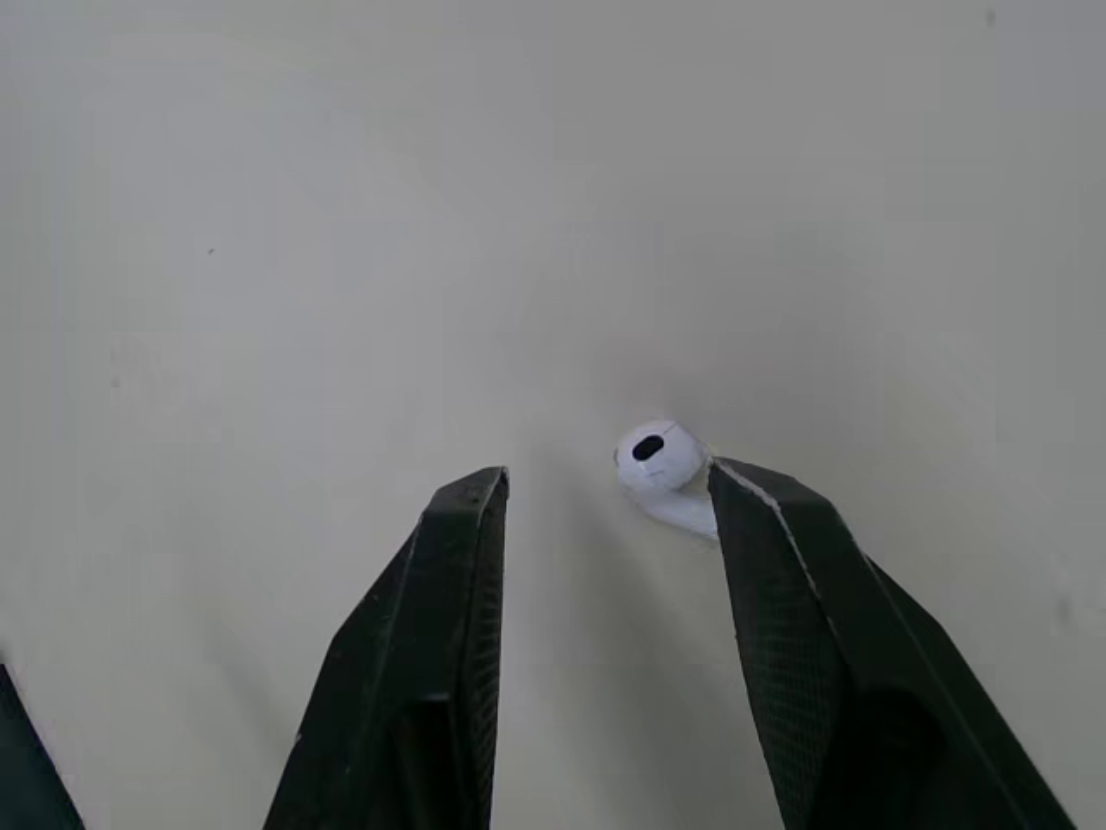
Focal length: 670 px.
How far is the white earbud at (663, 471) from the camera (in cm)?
11.7
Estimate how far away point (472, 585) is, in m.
0.07
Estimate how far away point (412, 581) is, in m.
0.07
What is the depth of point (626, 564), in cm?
12.0
